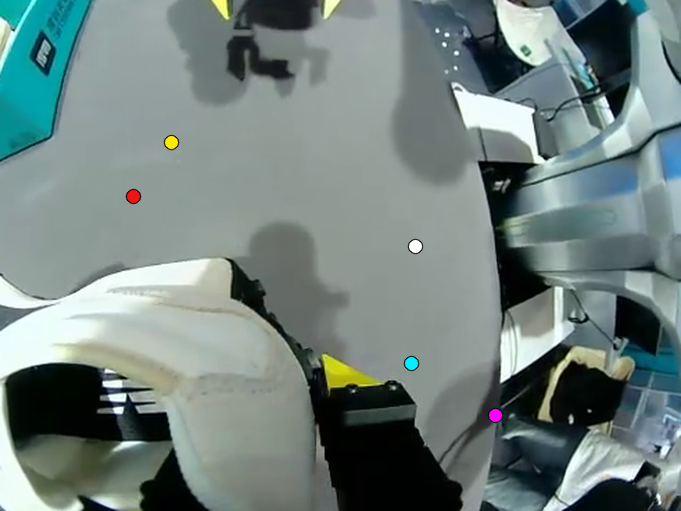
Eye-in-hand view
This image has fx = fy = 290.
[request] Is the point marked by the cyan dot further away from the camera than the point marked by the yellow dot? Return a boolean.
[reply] true
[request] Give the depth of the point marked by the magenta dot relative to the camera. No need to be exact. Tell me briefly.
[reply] Close to 41 cm.
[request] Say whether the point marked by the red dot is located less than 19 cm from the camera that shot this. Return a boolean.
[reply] false
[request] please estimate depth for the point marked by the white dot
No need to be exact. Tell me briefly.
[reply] I'd estimate 37 cm.
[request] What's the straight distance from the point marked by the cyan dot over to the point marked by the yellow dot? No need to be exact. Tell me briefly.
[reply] About 40 cm, straight-line.
